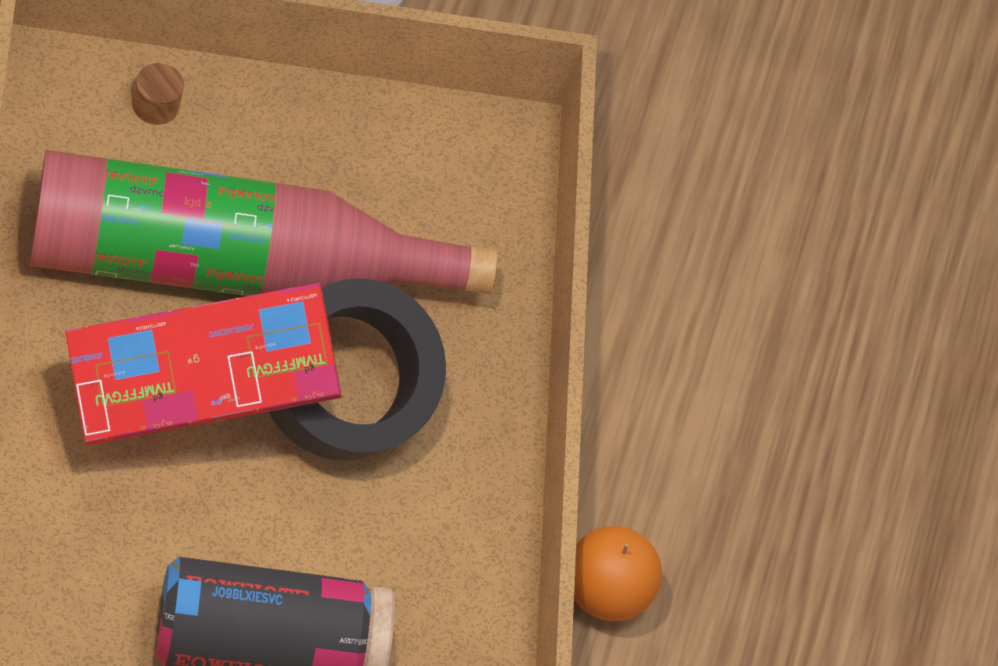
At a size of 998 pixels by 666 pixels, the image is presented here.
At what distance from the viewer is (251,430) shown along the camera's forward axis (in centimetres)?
265.8

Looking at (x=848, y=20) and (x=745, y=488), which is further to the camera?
(x=848, y=20)

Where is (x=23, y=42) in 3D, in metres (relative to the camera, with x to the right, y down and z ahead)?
(-0.322, -0.197, 2.782)

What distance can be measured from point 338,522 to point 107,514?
0.486 ft

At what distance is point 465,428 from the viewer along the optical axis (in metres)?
2.689

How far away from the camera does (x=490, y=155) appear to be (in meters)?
2.805

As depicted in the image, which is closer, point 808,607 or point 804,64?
point 808,607

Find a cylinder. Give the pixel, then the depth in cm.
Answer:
(157, 93), 274.8 cm

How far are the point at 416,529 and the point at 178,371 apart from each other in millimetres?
191

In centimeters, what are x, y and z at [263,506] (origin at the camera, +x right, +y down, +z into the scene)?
(-15.0, 11.1, 263.0)

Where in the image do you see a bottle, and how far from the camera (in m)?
(227, 232), 2.649 m

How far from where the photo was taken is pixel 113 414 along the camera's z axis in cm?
257.4

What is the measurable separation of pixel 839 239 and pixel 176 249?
47.7cm

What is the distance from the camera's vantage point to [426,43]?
2785 millimetres

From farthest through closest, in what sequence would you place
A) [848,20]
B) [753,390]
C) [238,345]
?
[848,20]
[753,390]
[238,345]

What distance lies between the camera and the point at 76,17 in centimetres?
277.8

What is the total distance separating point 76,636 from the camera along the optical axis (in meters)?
2.557

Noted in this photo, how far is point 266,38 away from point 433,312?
22.6cm

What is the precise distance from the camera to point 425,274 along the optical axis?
269.1 centimetres
